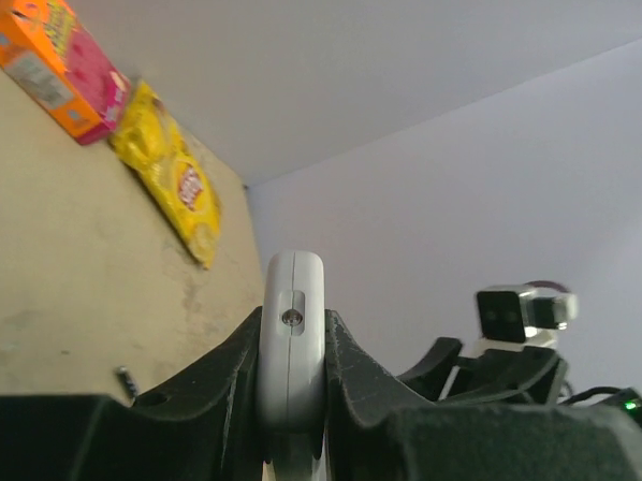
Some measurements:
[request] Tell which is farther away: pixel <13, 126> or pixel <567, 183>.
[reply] Pixel <567, 183>
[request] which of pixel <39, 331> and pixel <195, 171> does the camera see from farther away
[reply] Pixel <195, 171>
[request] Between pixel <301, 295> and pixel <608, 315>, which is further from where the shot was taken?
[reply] Pixel <608, 315>
